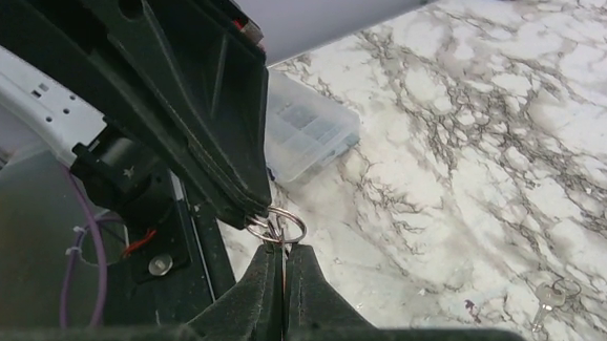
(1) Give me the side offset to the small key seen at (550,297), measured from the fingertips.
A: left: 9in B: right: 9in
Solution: B: right: 9in
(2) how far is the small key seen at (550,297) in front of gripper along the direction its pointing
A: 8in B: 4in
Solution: B: 4in
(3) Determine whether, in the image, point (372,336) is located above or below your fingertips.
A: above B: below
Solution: B: below
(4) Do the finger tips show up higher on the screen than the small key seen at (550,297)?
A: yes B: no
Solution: A: yes
